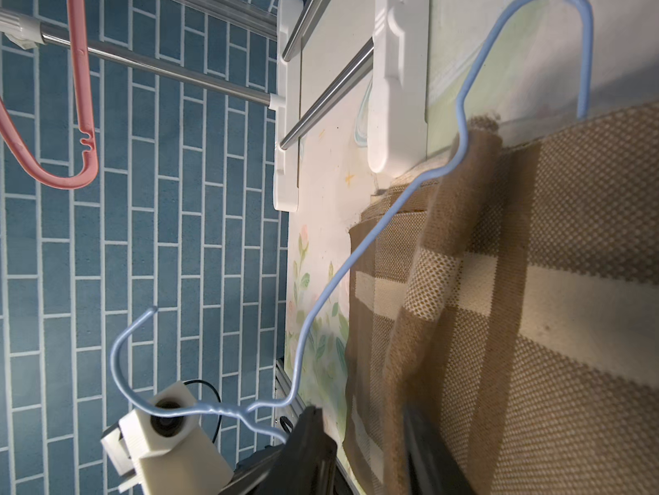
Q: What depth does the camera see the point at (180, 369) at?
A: 62.6 centimetres.
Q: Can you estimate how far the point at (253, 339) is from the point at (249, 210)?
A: It comes to 28.7 centimetres.
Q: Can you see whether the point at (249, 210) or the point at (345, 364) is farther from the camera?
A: Probably the point at (249, 210).
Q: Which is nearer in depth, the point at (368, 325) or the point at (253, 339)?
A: The point at (368, 325) sits closer.
